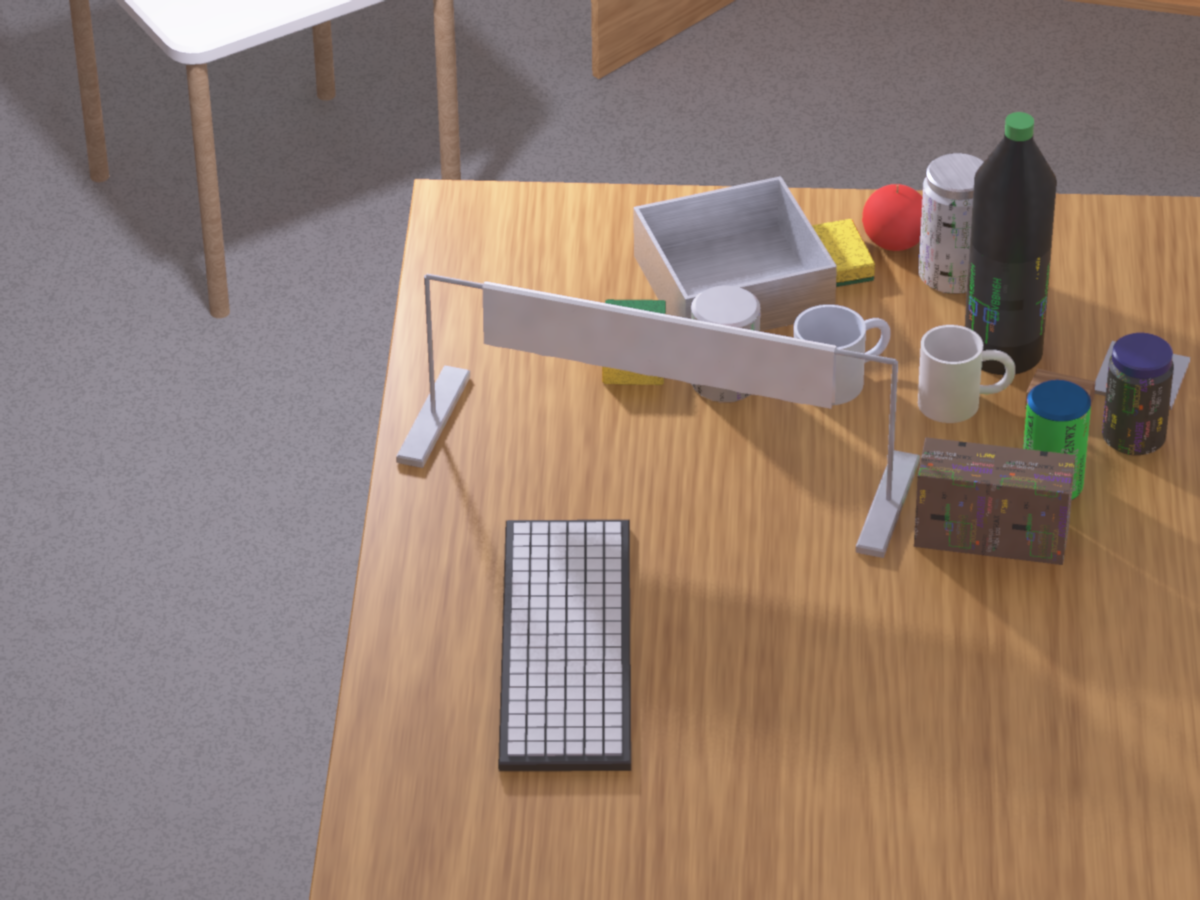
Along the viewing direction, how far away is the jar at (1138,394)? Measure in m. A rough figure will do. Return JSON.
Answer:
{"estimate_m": 4.1}
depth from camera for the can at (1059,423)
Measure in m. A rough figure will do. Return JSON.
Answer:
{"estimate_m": 4.0}
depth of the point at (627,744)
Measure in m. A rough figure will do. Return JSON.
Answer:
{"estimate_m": 3.8}
